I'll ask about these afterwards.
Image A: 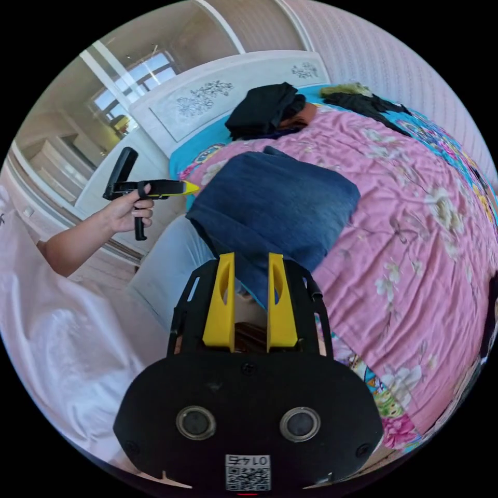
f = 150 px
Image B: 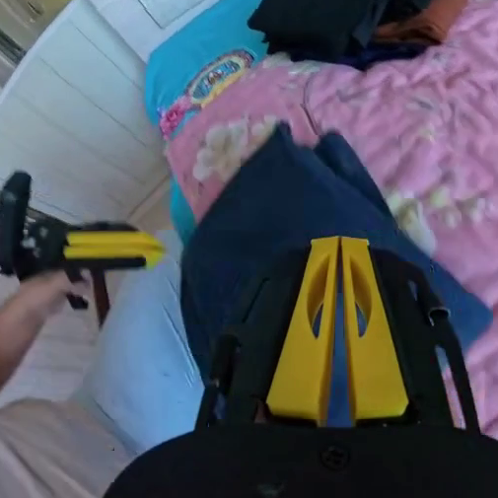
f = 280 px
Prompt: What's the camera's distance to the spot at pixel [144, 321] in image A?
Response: The camera is 9.2 inches from the spot at pixel [144, 321] in image A.

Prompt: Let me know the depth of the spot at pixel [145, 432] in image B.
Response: Somewhere near 14.8 inches.

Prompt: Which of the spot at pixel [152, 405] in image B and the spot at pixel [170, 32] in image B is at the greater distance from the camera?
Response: the spot at pixel [170, 32] in image B

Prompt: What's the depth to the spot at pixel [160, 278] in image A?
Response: Its depth is about 13.0 inches.

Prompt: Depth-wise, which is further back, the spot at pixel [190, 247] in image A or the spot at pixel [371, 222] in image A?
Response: The spot at pixel [190, 247] in image A lies farther out.

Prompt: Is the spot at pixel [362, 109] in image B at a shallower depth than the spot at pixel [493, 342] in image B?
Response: No.

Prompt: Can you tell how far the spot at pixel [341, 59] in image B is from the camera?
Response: That's 16.4 inches.

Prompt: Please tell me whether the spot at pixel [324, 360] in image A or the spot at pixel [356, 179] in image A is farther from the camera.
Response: The spot at pixel [356, 179] in image A is the farther one.

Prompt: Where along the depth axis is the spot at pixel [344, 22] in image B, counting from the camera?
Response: The camera is 13.2 inches from the spot at pixel [344, 22] in image B.

